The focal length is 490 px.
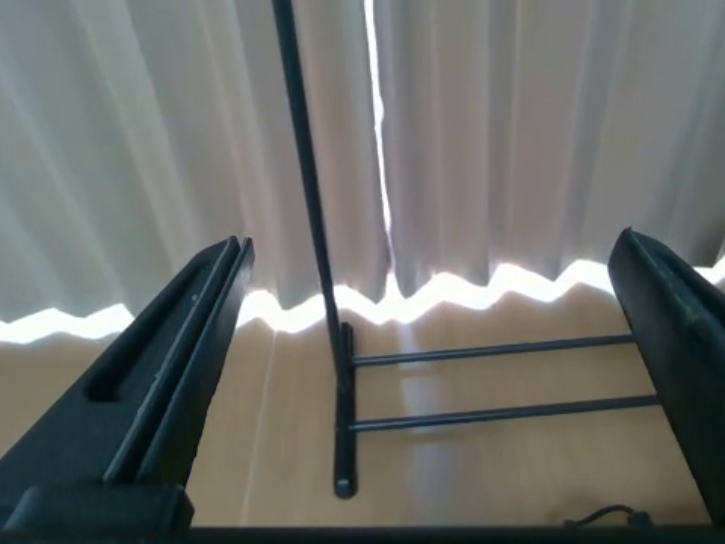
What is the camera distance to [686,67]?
83.6 centimetres

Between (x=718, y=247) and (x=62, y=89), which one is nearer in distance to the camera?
(x=62, y=89)

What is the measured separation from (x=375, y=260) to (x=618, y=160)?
0.55m

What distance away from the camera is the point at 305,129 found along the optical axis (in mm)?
622

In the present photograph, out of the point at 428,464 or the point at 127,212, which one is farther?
the point at 127,212

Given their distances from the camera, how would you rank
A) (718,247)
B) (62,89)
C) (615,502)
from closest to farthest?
(615,502)
(62,89)
(718,247)

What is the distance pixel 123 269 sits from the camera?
112.0 centimetres

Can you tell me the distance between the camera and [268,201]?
98.7 cm

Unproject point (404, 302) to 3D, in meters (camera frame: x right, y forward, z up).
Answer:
(0.099, 1.135, -0.073)

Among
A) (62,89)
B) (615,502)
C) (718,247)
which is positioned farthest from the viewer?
(718,247)

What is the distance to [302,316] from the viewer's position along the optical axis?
114.1cm

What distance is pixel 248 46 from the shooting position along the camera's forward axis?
31.90 inches

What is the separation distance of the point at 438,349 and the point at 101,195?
763 millimetres

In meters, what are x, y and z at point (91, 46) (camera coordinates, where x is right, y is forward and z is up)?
(-0.465, 0.862, 0.389)

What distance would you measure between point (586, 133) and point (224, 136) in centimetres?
69.7

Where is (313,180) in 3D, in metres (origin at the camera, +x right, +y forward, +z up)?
(-0.065, 0.666, 0.123)

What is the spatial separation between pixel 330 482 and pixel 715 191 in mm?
986

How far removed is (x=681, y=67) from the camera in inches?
32.97

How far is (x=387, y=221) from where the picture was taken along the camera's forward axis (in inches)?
40.47

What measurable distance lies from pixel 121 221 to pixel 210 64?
40.5 cm

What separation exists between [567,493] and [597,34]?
770 mm

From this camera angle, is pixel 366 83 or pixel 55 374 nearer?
pixel 366 83

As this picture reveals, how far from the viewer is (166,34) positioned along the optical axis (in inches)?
32.27
